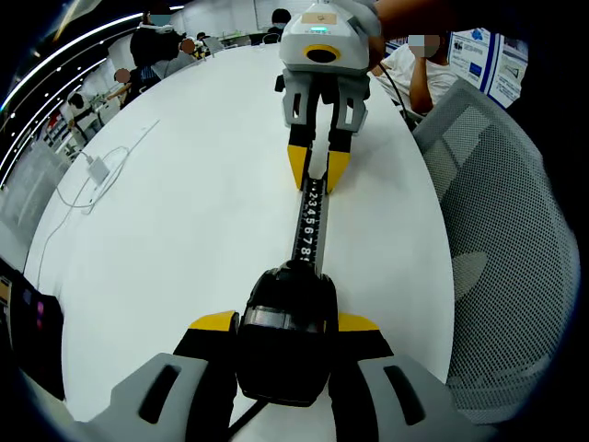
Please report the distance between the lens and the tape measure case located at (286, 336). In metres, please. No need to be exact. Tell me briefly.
0.07 m, roughly.
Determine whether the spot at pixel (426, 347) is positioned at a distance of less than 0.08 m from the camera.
no
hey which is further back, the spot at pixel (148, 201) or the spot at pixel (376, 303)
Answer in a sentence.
The more distant is the spot at pixel (148, 201).
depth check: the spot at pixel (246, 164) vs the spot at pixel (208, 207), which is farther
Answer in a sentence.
It would be the spot at pixel (246, 164).
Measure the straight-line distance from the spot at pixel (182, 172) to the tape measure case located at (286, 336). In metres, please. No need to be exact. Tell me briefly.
About 0.27 m.
